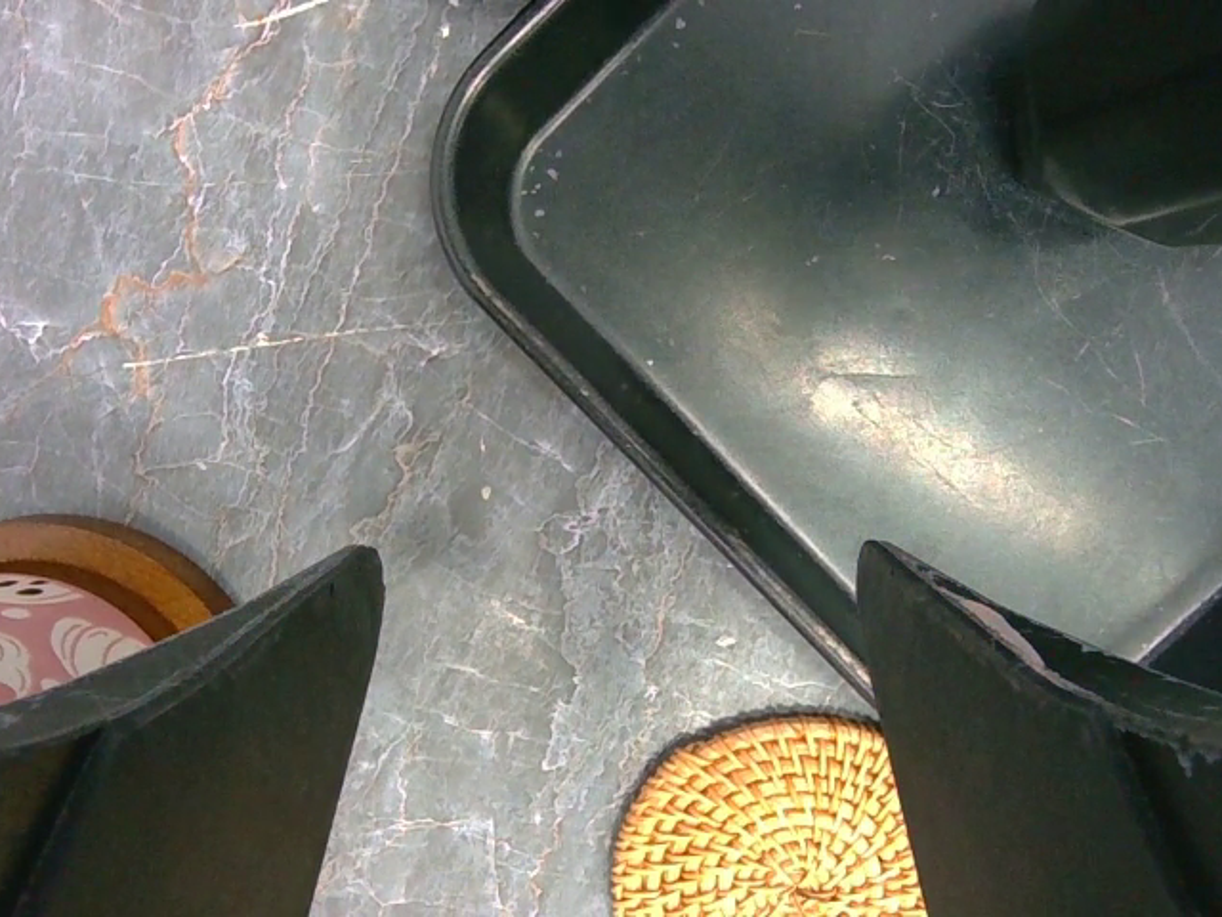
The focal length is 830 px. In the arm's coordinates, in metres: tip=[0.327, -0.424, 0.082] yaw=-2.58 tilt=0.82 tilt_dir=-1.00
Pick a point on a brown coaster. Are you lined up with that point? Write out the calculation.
Brown coaster: pixel (98, 554)
Where the gripper would land if it went straight down: (619, 515)
Gap right in the picture ≈ -0.129 m
Gap up in the picture ≈ -0.008 m
Picture right, in the arm's axes = (cos(yaw), sin(yaw)) = (cos(-2.58), sin(-2.58)) = (-0.846, -0.533)
Picture up, in the arm's axes = (-sin(yaw), cos(yaw)) = (0.533, -0.846)
Move = gap right × picture right + gap up × picture up = -0.129 × (-0.846, -0.533) + (-0.008) × (0.533, -0.846) = (0.105, 0.076) m
Target = tip + move = (0.327, -0.424) + (0.105, 0.076) = (0.432, -0.348) m
Length of the move = √(0.105² + 0.076²) = 0.130 m
Lined up (within 0.02 m)? 0.130 ≥ 0.02, so no
